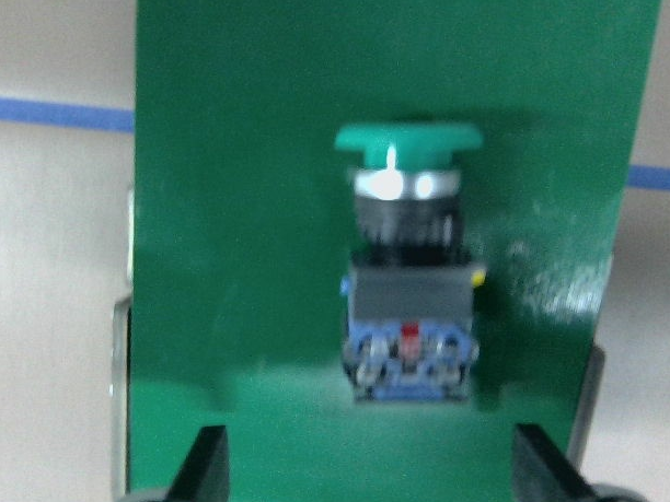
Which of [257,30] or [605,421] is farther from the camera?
[605,421]

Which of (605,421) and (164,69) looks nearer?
(164,69)

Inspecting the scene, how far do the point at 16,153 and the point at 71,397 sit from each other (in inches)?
4.67

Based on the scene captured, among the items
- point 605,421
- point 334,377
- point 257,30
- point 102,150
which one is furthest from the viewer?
point 605,421

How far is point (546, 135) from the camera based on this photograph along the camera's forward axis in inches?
5.95

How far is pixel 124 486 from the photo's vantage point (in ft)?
0.57

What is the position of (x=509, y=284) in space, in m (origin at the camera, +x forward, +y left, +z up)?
(0.160, -0.055, -0.011)

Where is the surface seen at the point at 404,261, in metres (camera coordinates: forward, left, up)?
(0.140, -0.019, -0.003)

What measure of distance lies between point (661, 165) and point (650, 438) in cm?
13.4

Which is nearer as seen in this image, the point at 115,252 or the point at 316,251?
the point at 316,251

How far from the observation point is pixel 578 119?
0.15m

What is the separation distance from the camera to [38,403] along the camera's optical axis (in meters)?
0.25

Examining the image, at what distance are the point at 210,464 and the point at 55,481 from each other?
18.6 centimetres

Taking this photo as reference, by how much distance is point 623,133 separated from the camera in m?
0.15

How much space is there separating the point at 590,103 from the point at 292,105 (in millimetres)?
88

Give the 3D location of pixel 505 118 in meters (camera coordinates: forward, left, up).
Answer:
(0.150, -0.051, 0.039)

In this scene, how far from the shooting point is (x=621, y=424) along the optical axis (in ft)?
0.82

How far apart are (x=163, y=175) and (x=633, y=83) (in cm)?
14.2

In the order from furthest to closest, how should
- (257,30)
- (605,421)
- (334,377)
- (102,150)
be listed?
1. (605,421)
2. (102,150)
3. (334,377)
4. (257,30)

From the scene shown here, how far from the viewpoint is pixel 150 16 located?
0.14m

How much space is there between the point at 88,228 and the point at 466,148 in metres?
0.17

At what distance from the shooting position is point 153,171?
153 millimetres

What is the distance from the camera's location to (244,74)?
14.8 centimetres
